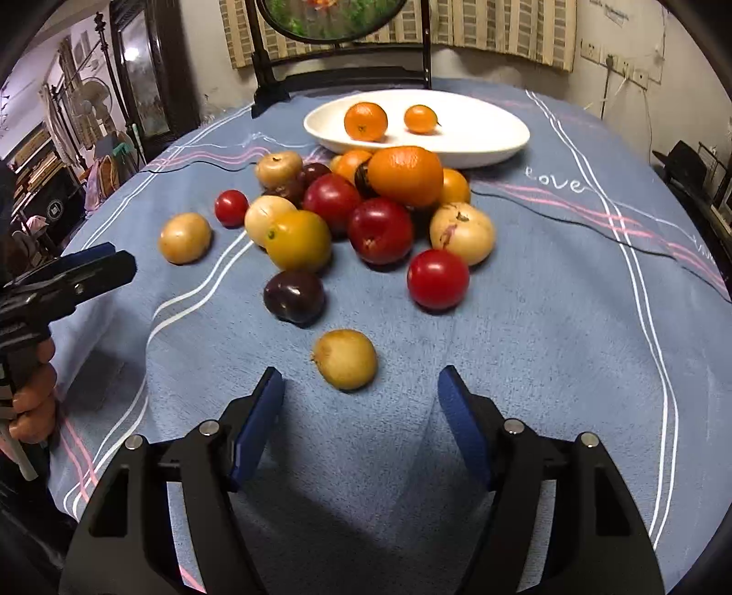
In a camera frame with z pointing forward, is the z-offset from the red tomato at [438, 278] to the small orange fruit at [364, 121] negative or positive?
positive
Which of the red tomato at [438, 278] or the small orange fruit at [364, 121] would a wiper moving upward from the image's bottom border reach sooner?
the red tomato
